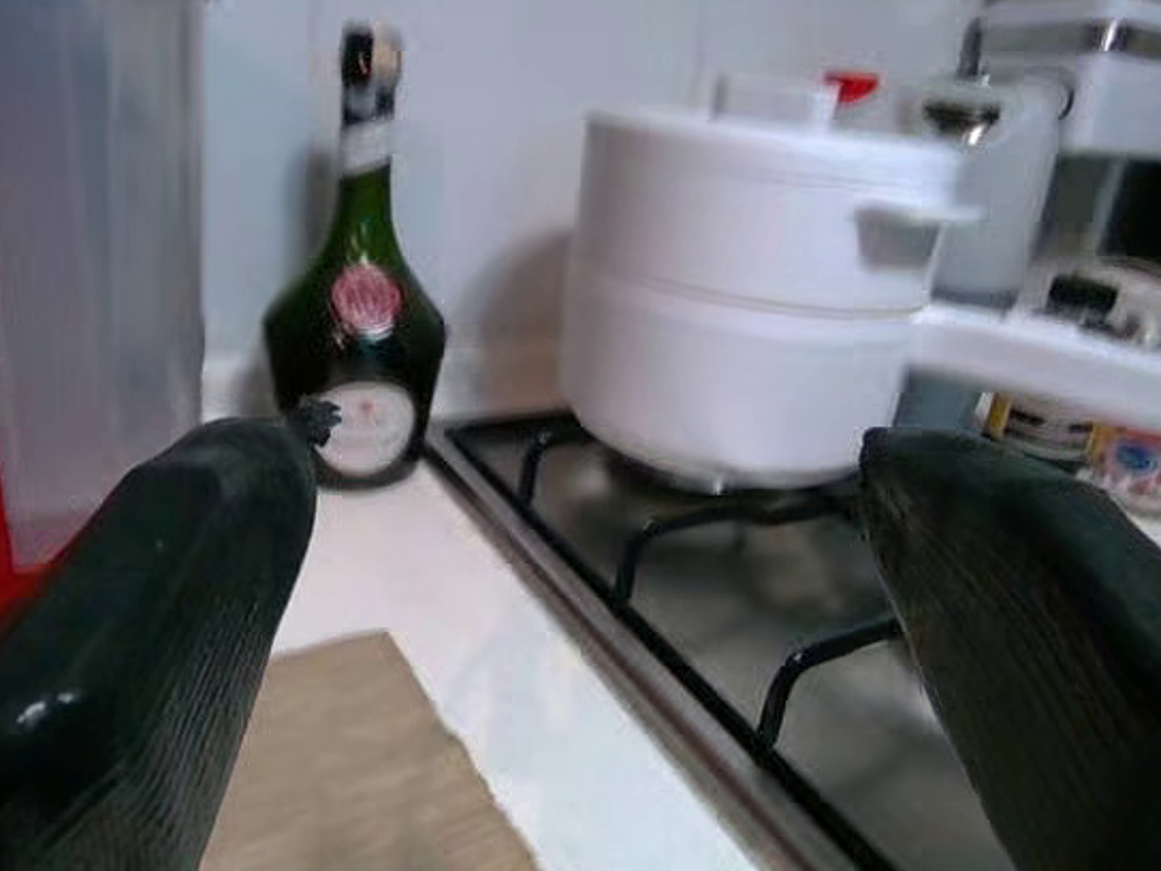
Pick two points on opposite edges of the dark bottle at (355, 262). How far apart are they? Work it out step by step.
Actual size: about 23.1 cm
Opposite edges: (355, 26), (355, 485)
Size in pixels = 485 - 26 = 459 px
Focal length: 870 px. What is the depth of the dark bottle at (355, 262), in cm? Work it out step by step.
Distance from the camera = focal length * actual size / size in pixels = 870 * 23.1 / 459 = 43.8 cm
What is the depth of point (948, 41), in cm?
73.2
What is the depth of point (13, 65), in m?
0.24
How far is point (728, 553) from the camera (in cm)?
42.8
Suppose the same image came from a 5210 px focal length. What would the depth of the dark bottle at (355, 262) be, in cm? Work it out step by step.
Distance from the camera = focal length * actual size / size in pixels = 5210 * 23.1 / 459 = 262.2 cm
